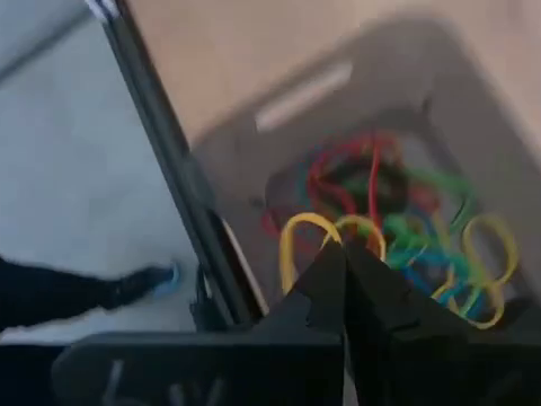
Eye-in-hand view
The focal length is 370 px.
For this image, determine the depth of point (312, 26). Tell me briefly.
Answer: Roughly 25.1 cm.
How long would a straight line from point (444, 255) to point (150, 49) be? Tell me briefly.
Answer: 26.3 cm
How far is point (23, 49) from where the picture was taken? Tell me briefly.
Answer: Somewhere near 33.9 cm.
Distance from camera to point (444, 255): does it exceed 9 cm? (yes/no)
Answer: yes
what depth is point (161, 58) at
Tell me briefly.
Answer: Looks like 29.2 cm.
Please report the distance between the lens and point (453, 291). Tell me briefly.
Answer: 19.0 cm, roughly.
